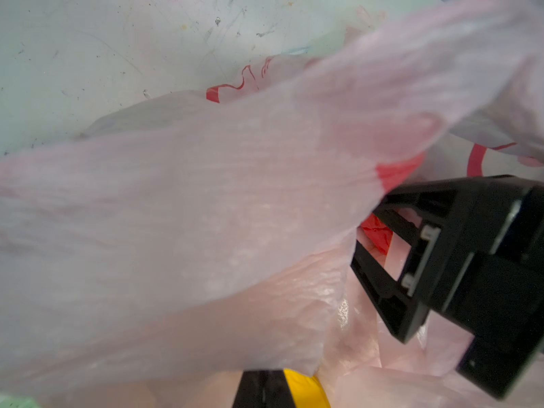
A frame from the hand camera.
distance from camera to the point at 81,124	15.9 centimetres
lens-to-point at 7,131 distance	14.2 centimetres
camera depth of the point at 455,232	9.0 centimetres
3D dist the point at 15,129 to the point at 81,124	3.5 centimetres
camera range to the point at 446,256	9.0 centimetres
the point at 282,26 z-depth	24.9 centimetres
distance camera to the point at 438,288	9.0 centimetres
